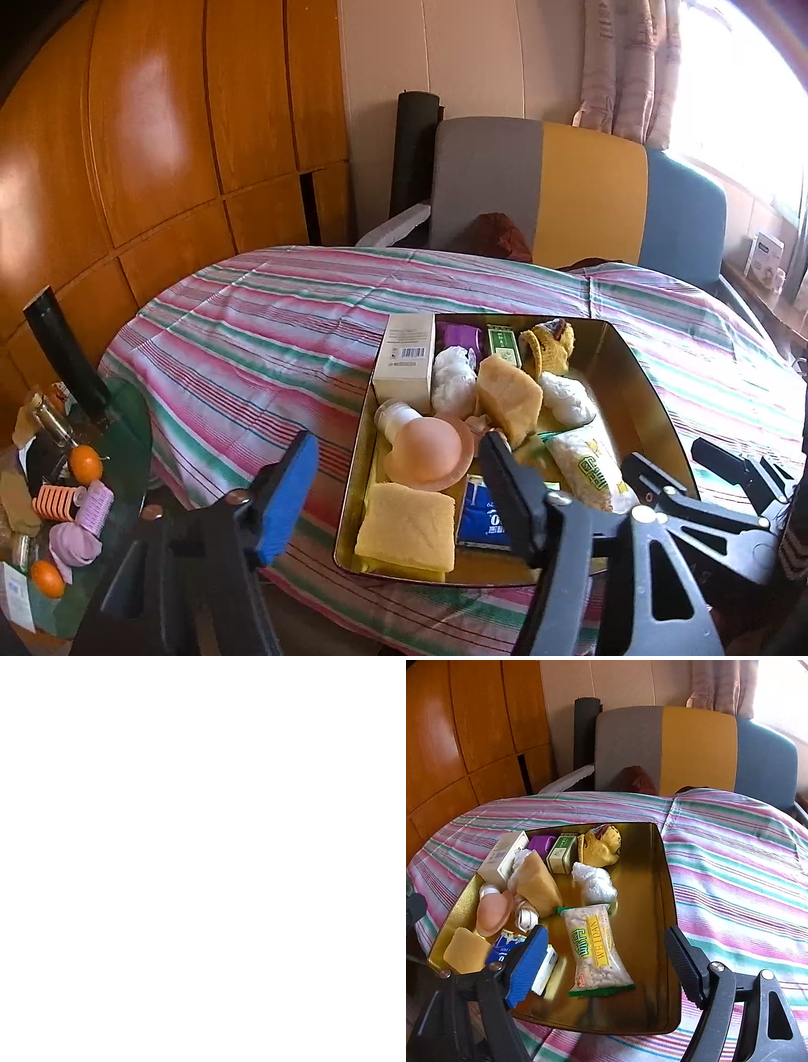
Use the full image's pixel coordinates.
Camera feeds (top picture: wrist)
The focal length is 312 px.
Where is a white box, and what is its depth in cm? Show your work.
Position in the image: (406, 361)
Endpoints: (377, 358), (433, 362)
Size in pixels = sqrt((433 - 377)**2 + (362 - 358)**2) = 56 px
Actual size ~ 5.3 cm
Distance from the camera = focal length * actual size / size in pixels = 312 * 5.3 / 56 = 29.5 cm
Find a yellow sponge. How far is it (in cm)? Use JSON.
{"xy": [406, 525], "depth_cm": 18.5}
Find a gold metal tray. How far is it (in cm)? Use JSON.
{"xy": [631, 387], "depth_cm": 27.2}
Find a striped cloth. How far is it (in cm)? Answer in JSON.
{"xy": [263, 322], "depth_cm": 47.3}
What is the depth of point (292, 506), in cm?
8.4
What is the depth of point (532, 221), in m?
0.91
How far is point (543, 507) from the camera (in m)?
0.07
